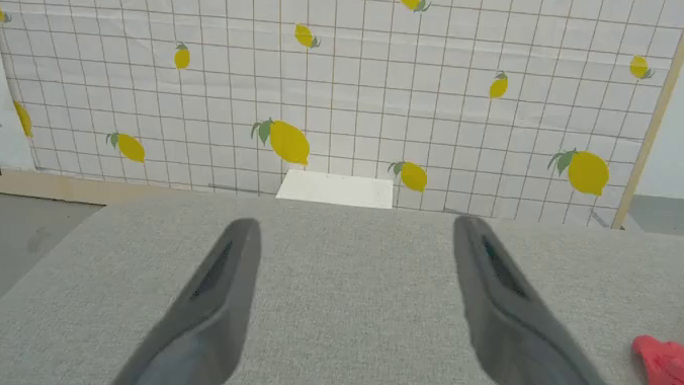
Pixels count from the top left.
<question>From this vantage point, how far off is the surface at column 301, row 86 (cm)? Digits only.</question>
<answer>92.9</answer>
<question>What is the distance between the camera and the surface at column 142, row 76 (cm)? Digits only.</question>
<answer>94.8</answer>
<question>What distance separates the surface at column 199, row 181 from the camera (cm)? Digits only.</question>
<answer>105.0</answer>
